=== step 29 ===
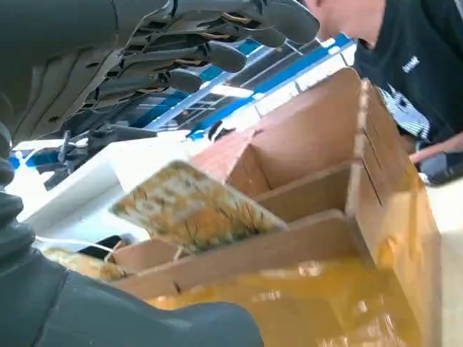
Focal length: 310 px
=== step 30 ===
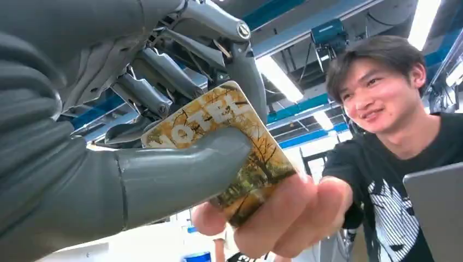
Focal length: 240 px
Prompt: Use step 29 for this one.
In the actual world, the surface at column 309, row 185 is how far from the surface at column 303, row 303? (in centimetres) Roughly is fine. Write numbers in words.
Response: five centimetres

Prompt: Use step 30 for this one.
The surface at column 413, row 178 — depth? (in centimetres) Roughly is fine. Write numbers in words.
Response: eighteen centimetres

